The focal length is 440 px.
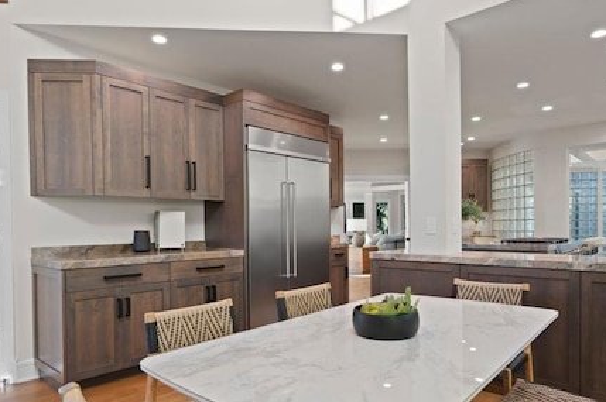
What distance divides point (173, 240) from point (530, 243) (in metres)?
4.21

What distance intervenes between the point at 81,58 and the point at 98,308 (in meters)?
2.11

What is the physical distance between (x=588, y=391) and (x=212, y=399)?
245cm

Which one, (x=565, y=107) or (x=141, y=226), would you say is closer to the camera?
(x=141, y=226)

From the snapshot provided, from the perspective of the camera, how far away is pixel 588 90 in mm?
5073

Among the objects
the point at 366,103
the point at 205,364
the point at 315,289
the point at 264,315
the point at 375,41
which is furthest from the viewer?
the point at 366,103

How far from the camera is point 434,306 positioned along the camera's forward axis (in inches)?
84.4

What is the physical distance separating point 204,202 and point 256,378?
3501 mm

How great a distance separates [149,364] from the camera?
53.7 inches

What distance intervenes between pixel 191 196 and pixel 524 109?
15.0 feet

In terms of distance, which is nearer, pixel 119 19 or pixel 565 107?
pixel 119 19

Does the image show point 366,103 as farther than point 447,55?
Yes

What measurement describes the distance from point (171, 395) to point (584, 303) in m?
2.72

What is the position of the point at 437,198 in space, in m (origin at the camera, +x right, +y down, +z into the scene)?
(1.02, -0.02, 3.29)

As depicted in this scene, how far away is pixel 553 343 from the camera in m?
2.62

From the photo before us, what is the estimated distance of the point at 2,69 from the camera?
3460 mm

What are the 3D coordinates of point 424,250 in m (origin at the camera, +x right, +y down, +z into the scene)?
(0.94, 0.39, 3.34)

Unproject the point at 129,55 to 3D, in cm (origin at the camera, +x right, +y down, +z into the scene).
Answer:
(-152, -127, 402)

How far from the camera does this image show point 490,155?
8.83 metres

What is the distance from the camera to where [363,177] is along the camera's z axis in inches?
340

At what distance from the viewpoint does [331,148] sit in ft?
19.6

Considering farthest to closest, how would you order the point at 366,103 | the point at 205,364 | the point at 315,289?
the point at 366,103, the point at 315,289, the point at 205,364

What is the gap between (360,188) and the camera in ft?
47.4
